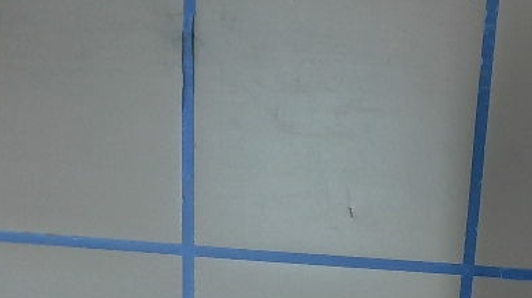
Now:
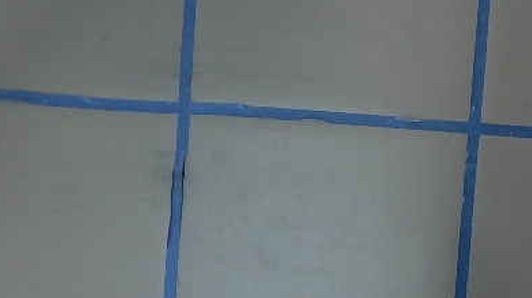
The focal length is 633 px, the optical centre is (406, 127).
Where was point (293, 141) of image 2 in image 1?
[304, 1]
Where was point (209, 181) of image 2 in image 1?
[220, 43]
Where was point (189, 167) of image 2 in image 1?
[199, 29]
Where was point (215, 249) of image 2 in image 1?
[230, 112]
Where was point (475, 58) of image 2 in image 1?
out of view
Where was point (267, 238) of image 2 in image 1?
[281, 101]
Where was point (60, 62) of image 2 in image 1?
out of view
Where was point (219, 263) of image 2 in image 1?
[235, 126]
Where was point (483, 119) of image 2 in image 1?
out of view
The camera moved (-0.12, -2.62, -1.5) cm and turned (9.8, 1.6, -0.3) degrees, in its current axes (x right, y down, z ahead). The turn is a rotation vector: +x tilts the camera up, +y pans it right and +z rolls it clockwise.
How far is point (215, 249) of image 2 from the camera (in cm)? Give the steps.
Match in image 1: (230, 112)
Lens distortion: small
Without the rotation = (230, 112) rotated by (-9.8, -1.6, 0.3) degrees = (209, 220)
Shift in y = 220 - 249 = -29 px
Pixels from centre = 220 - 127 = 93 px
Depth = (focal length * move down - pixels from centre * move ahead) / shift = (633 * (-2.62) - 93 * (-1.5)) / (-29) = (-1658.46 - (-139.5)) / (-29) = -1518.96 / (-29) = 52.4 cm
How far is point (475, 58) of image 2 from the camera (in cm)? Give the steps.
Match in image 1: out of view, so can't triangulate
Estimated depth ≈ 52.9 cm
